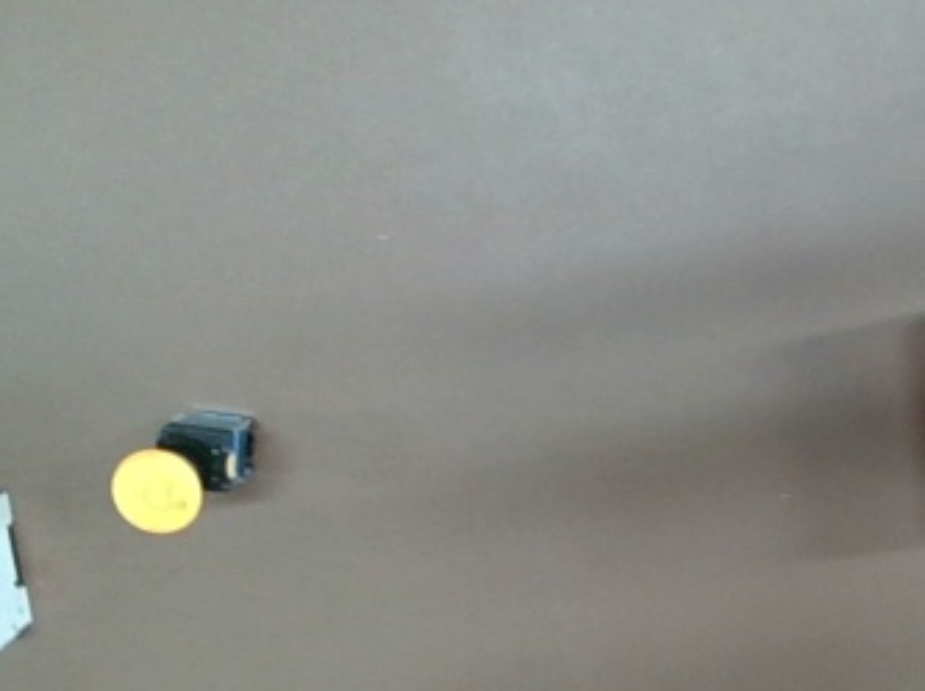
To fit around the yellow button located at x=156, y=487, the fingers should spread 40 mm.
